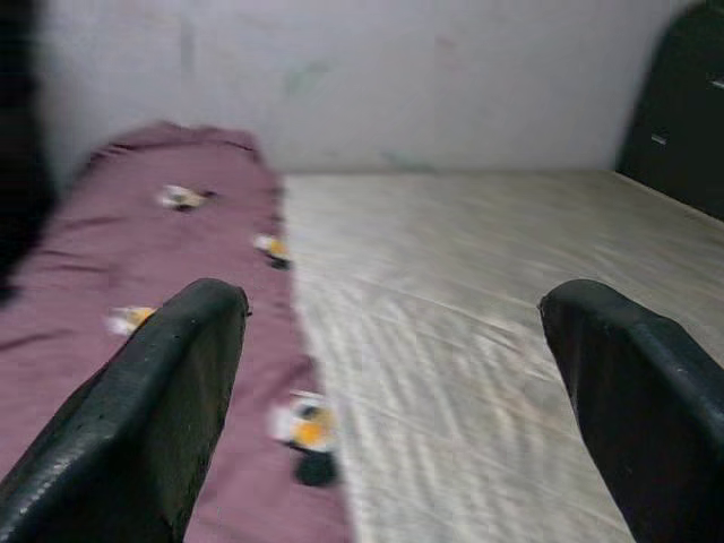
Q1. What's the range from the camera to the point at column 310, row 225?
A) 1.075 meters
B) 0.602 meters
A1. A

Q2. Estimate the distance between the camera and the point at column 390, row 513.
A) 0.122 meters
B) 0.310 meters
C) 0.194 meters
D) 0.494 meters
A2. D

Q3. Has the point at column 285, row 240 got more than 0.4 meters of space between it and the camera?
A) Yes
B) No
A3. A

